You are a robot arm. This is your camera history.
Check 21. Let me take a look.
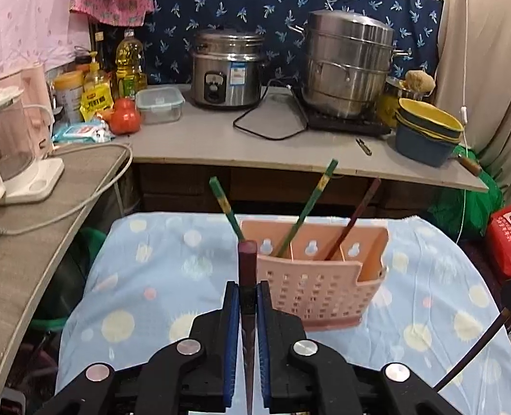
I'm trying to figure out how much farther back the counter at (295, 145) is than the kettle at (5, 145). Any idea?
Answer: Relative to the kettle at (5, 145), the counter at (295, 145) is further back by 28.9cm.
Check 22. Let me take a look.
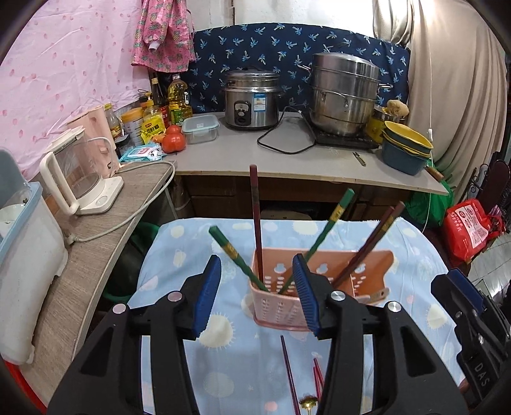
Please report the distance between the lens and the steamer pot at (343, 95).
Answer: The range from the camera to the steamer pot at (343, 95) is 56.0cm.
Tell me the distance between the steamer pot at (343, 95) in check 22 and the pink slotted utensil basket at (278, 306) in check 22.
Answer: The distance from the steamer pot at (343, 95) in check 22 to the pink slotted utensil basket at (278, 306) in check 22 is 67.9cm.
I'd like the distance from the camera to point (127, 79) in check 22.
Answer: The distance from the camera to point (127, 79) in check 22 is 64.8cm.
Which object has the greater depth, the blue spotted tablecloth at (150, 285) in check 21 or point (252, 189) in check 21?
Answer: Of the blue spotted tablecloth at (150, 285) in check 21 and point (252, 189) in check 21, the more remote from the camera is point (252, 189) in check 21.
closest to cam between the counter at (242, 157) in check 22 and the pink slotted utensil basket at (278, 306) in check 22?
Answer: Of the counter at (242, 157) in check 22 and the pink slotted utensil basket at (278, 306) in check 22, the shallower in depth is the pink slotted utensil basket.
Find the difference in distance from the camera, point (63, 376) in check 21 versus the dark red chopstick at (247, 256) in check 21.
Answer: With the dark red chopstick at (247, 256) in check 21 set to zero depth, point (63, 376) in check 21 sits at 18.8cm.
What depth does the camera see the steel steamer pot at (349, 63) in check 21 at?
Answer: The steel steamer pot at (349, 63) in check 21 is at a depth of 74.8cm.
